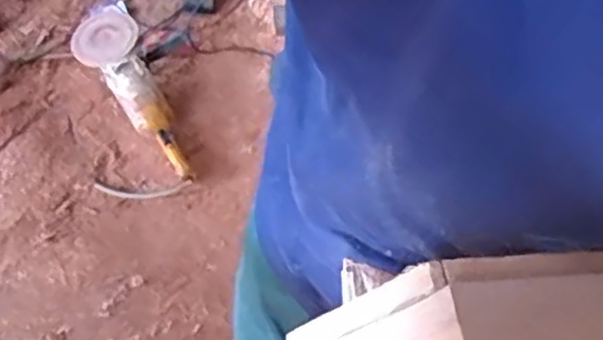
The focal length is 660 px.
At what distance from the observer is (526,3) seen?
0.199 meters

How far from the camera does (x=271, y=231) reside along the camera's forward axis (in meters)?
0.534

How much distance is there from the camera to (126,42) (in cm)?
178.8

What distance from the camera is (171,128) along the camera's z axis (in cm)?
169.8

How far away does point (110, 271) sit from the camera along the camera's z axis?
4.826 ft

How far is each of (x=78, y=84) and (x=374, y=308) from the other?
1.794m

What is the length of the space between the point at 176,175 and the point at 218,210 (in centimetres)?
17.0

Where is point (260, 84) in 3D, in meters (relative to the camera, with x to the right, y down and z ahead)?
(-0.113, -0.236, 1.834)

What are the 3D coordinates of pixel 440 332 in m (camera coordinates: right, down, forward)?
(0.049, 0.057, 0.235)

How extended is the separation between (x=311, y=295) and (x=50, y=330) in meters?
1.055

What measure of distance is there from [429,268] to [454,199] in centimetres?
2.8

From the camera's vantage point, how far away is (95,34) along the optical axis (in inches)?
68.84

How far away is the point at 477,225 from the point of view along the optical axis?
0.254 metres

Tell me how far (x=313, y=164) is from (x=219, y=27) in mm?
1706

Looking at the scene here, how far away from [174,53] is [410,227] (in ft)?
5.540

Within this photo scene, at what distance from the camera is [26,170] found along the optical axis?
167.8cm

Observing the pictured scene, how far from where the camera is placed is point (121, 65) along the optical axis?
1.780 metres

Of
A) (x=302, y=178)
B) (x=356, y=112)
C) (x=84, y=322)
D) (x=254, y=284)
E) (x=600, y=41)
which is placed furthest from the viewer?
(x=84, y=322)

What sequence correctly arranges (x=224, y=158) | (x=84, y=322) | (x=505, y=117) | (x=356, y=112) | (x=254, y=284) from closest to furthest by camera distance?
(x=505, y=117)
(x=356, y=112)
(x=254, y=284)
(x=84, y=322)
(x=224, y=158)

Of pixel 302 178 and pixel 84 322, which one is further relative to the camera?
pixel 84 322

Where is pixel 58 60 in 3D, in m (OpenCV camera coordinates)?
(-0.722, -0.324, 1.942)

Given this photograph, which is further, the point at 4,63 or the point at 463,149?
the point at 4,63

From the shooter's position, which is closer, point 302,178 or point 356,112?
point 356,112
